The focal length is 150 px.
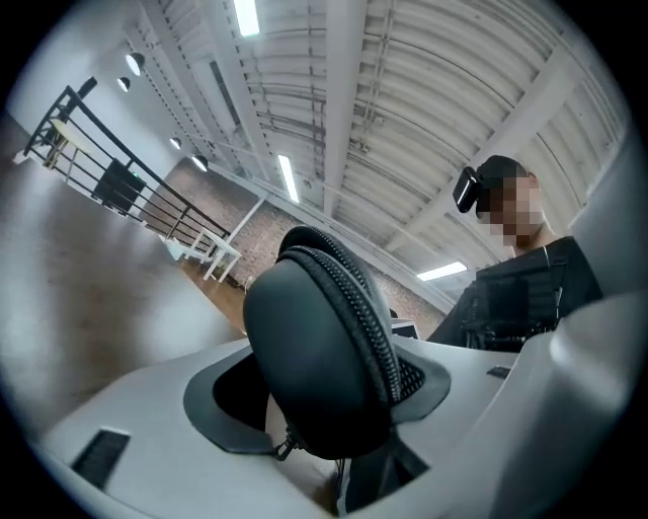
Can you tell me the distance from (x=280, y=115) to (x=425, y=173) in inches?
98.77

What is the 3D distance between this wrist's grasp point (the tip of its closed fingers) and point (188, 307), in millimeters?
567

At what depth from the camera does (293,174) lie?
252.6 centimetres

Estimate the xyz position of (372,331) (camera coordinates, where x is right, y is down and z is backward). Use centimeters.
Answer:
(2.6, 3.9, -6.8)

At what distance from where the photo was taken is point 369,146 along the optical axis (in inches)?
73.07

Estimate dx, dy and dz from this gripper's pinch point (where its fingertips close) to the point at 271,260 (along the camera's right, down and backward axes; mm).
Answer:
(-1230, 107, -3764)

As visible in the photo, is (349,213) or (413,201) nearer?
(413,201)

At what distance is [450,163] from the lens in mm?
1317

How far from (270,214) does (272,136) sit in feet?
6.838

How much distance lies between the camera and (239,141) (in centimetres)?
307.8

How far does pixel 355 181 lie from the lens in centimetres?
266.2

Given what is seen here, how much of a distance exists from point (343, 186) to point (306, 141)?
1.140 metres

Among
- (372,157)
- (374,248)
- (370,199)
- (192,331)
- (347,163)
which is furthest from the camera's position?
(374,248)

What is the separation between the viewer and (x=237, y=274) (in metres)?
3.751

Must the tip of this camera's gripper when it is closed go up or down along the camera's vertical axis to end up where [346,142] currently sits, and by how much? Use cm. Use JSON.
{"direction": "up", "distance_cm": 168.2}

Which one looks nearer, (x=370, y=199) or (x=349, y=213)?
(x=370, y=199)

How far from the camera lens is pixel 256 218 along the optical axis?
13.675ft

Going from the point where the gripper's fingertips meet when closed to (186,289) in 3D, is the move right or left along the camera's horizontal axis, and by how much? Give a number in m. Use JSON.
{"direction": "left", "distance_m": 0.549}

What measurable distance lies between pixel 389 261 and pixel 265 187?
3982 millimetres

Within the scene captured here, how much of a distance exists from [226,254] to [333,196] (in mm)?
3008

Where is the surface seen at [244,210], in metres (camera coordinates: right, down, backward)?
(-2.144, -1.260, -4.076)

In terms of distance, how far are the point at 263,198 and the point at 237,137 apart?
180.0 cm

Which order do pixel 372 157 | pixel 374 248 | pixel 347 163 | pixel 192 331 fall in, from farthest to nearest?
pixel 374 248 → pixel 347 163 → pixel 372 157 → pixel 192 331

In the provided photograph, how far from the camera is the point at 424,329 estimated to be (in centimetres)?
334.2

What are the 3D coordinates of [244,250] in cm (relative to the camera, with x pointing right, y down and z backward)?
(-202.0, -8.1, -391.6)

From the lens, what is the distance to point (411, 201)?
2209 mm
